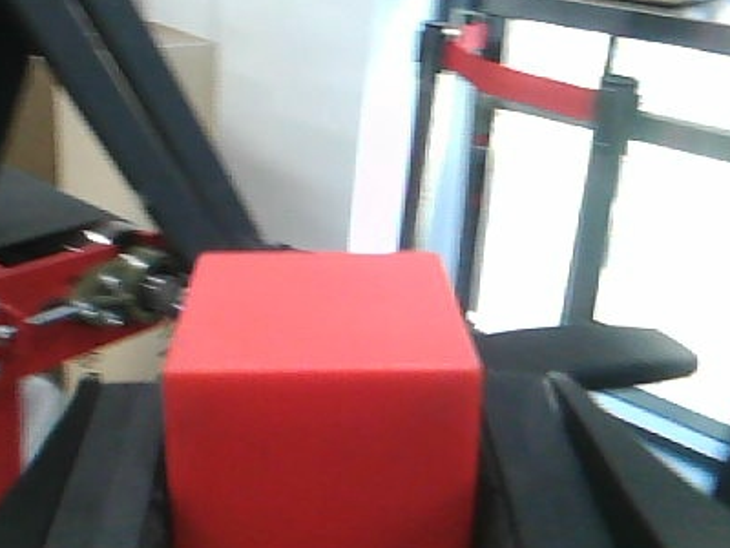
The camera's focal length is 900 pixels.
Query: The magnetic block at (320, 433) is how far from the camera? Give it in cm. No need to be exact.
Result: Roughly 9 cm from the viewpoint.
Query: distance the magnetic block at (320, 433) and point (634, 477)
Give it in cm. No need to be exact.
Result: Around 3 cm, point to point.
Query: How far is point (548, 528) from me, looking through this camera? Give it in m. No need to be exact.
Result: Somewhere near 0.10 m.
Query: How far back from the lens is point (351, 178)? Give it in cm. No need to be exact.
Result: Looks like 185 cm.
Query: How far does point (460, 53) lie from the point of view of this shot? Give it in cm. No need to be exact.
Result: It's 140 cm away.
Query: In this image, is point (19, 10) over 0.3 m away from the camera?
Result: yep
